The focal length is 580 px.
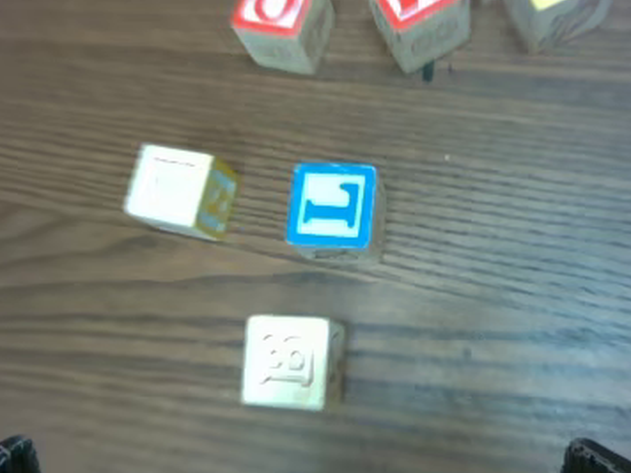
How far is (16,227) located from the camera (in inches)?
10.79

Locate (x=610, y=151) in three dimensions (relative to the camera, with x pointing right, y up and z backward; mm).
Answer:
(108, 31, -214)

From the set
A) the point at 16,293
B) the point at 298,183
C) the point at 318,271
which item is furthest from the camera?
the point at 16,293

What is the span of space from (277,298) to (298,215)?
4.3cm

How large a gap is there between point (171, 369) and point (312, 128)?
118 millimetres

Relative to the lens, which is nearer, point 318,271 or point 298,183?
point 298,183

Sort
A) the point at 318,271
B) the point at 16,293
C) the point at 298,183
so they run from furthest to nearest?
the point at 16,293 → the point at 318,271 → the point at 298,183

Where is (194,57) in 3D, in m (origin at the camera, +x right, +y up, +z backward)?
(-0.057, 0.084, -0.271)

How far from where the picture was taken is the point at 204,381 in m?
0.231

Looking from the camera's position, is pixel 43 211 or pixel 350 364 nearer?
pixel 350 364

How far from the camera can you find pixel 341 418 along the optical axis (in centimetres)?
21.4

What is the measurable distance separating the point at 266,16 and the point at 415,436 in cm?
17.0

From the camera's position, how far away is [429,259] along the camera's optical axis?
220mm

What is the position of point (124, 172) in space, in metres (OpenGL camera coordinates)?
(-0.089, 0.030, -0.266)

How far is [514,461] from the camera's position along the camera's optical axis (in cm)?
19.6

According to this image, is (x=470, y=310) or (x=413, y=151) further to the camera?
(x=413, y=151)

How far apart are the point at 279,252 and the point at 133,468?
0.107 m

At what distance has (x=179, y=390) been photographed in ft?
0.763

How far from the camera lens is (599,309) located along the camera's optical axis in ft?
0.661

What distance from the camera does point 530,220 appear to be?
0.215m

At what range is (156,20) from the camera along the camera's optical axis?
283mm

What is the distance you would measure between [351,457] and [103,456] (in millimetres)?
106

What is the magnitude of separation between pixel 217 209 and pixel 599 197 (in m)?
0.144
